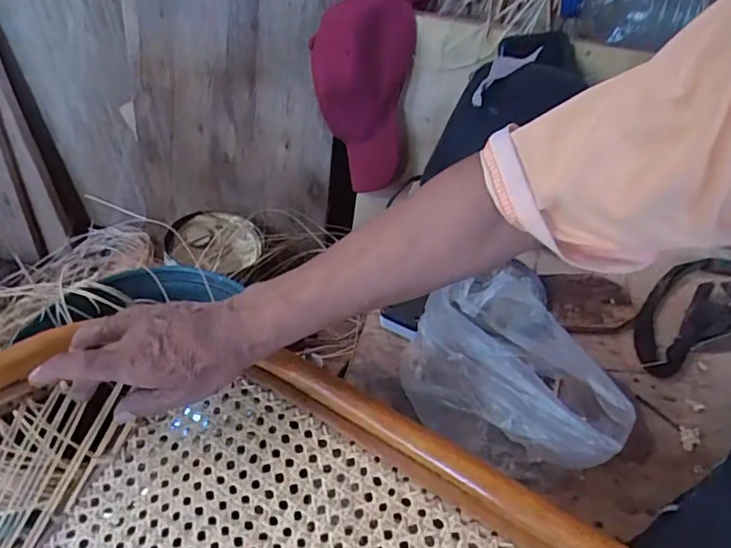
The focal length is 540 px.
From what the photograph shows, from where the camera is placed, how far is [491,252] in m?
0.381

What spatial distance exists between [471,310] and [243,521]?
0.277 meters

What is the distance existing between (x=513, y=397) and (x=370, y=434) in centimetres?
11.6

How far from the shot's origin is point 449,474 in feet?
1.346

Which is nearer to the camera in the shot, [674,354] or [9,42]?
[674,354]

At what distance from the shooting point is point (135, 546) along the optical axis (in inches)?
15.80

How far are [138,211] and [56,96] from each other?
0.282 meters

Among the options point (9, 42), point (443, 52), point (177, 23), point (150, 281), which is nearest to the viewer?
point (150, 281)

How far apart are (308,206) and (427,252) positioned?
1.997ft

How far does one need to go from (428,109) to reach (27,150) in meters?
0.869

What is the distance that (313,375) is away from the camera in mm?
452

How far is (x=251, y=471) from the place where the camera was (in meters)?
0.422

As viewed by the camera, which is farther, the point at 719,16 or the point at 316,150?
the point at 316,150

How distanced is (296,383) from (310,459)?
0.061 m

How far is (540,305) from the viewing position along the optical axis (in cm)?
54.4

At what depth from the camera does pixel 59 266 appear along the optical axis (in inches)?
48.76

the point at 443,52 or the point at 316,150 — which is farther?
the point at 316,150

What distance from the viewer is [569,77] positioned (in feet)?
2.187

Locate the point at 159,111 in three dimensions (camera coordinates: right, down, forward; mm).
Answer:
(-359, -283, 923)

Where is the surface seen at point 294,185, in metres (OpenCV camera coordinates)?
(-0.123, -0.153, 0.929)

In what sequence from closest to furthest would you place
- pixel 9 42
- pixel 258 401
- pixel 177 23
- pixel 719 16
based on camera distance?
pixel 719 16, pixel 258 401, pixel 177 23, pixel 9 42

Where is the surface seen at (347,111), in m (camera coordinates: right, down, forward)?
(-0.026, -0.225, 0.747)

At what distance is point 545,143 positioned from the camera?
32.9cm
